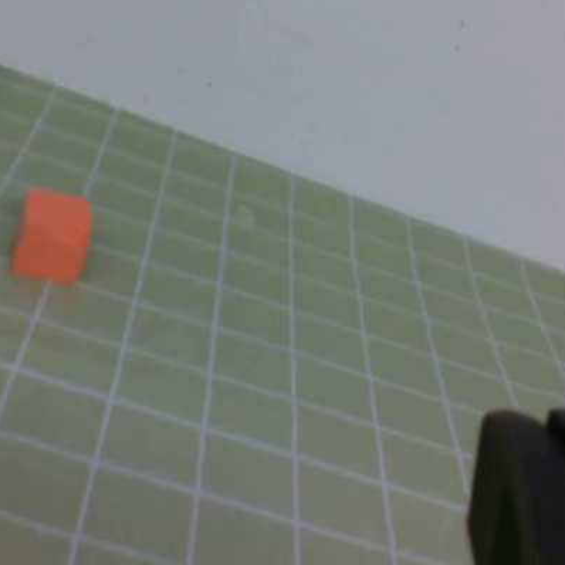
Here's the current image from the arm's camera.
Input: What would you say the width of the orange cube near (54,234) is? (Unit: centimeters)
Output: 3.8 cm
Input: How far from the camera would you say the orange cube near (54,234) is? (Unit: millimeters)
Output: 468 mm
